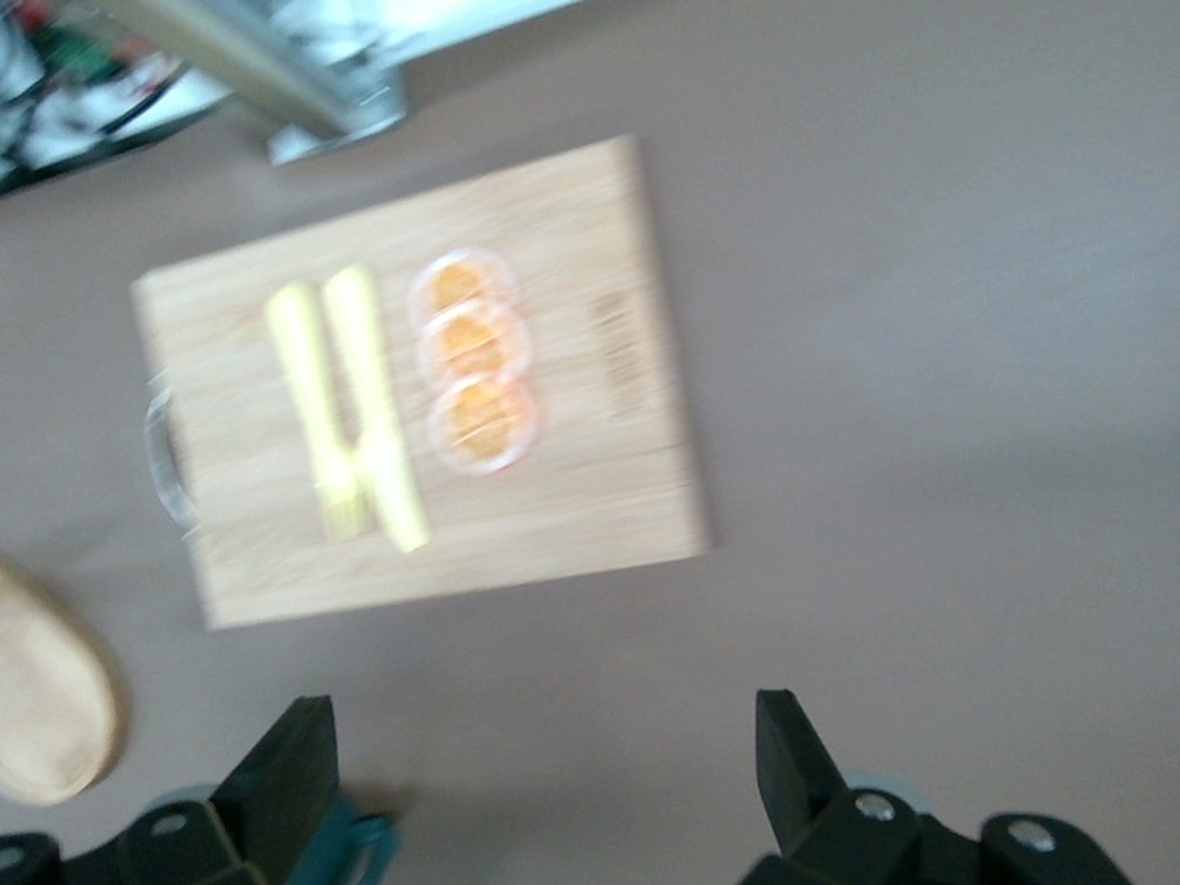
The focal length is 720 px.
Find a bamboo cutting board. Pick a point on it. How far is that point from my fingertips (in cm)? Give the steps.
Where the fingertips would meet: pixel (547, 705), depth: about 16.4 cm
Bamboo cutting board: pixel (600, 498), depth: about 41.8 cm
Forward = object depth - fingertip depth = 41.8 - 16.4 = 25.4 cm
Right of the fingertips: about 1.4 cm
Down from the fingertips: about -2.9 cm
Distance = sqrt(forward^2 + right^2 + down^2) = sqrt(25.4^2 + 1.4^2 + (-2.9)^2) = 25.6 cm
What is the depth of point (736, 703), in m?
0.42
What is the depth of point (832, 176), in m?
0.39
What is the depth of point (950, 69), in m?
0.38
